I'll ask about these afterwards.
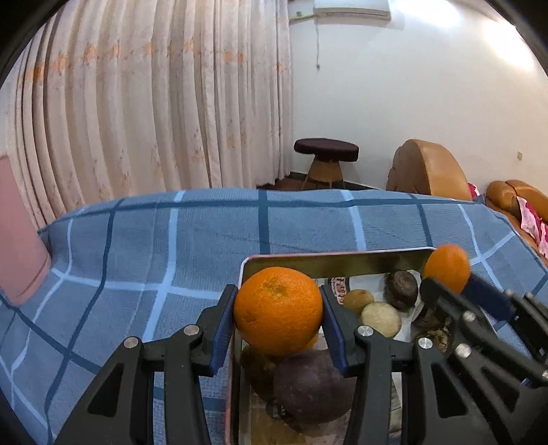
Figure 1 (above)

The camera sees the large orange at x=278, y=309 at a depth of 3.4 in.
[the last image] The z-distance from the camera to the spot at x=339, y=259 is 7.1 in.
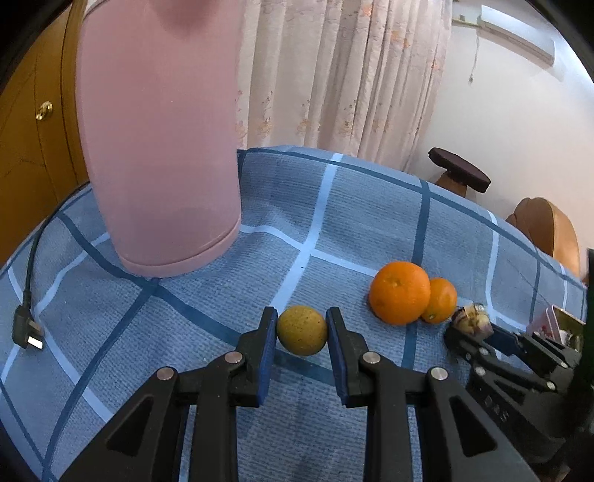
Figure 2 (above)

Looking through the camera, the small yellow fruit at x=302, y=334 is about 4.0 in away.
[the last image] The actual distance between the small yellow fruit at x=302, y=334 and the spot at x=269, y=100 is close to 37.2 in.
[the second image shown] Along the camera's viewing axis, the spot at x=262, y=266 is 7.2 in out.
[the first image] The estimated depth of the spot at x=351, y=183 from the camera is 91.3 in.
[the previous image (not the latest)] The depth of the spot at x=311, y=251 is 8.4 in.
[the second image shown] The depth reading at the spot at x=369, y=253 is 8.1 in.
